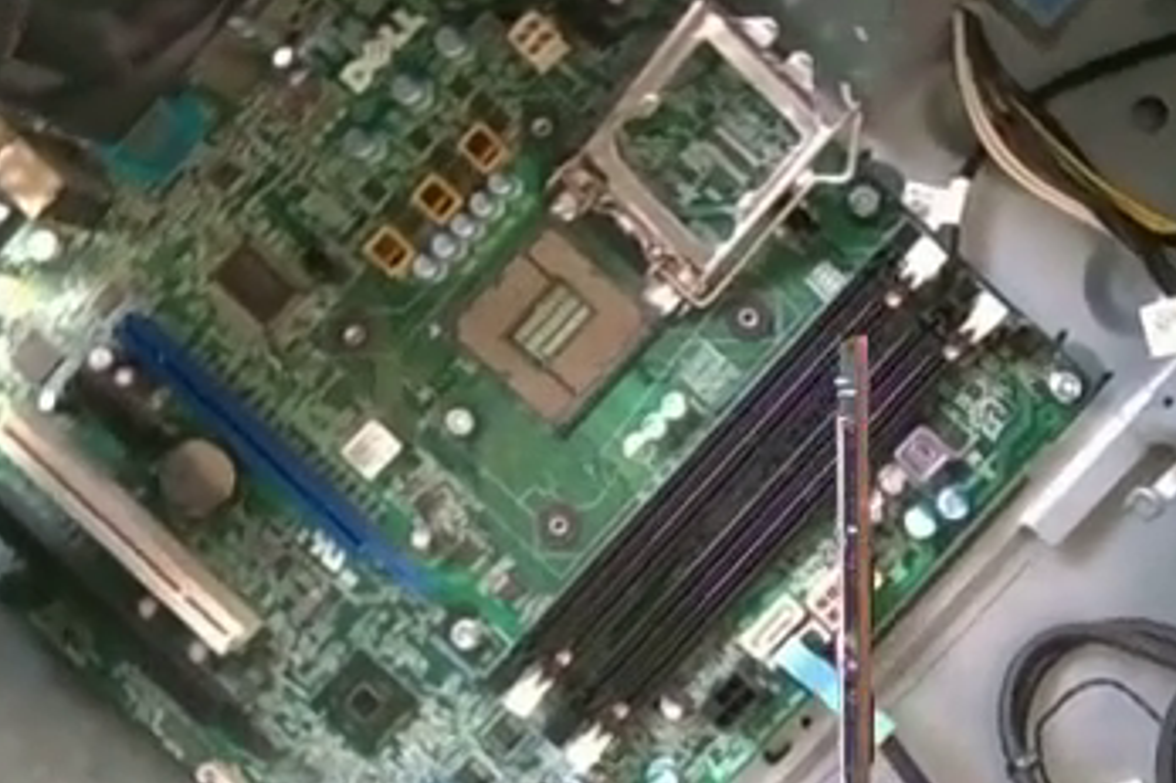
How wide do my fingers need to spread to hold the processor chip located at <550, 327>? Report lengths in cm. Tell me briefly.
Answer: Just about 4.0 cm.
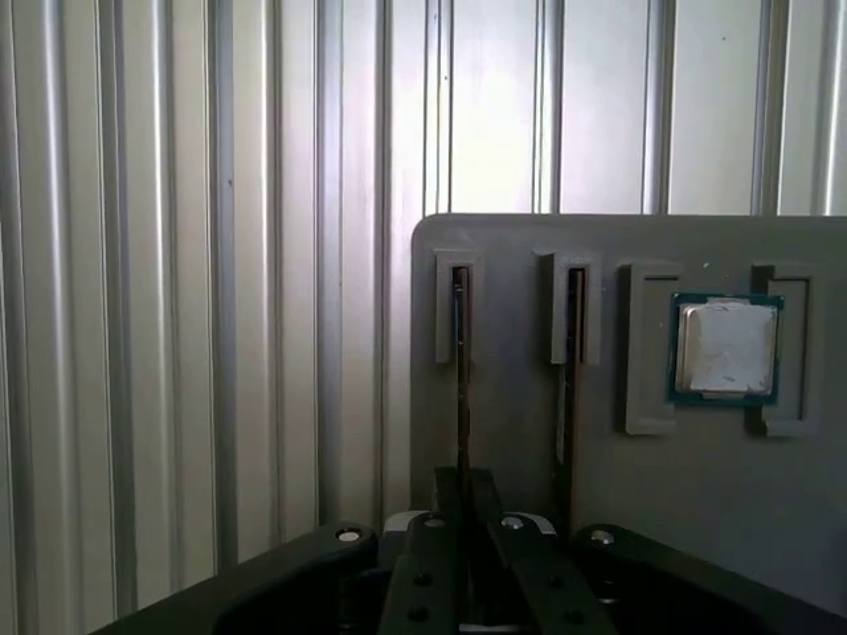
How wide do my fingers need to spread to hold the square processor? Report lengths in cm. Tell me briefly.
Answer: Just about 3.5 cm.
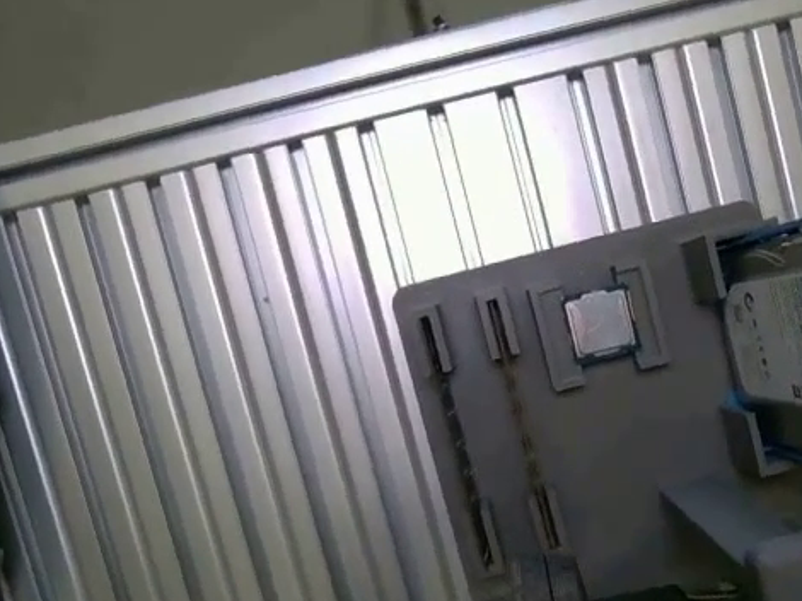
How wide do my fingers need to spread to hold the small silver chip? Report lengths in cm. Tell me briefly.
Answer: Just about 3.4 cm.
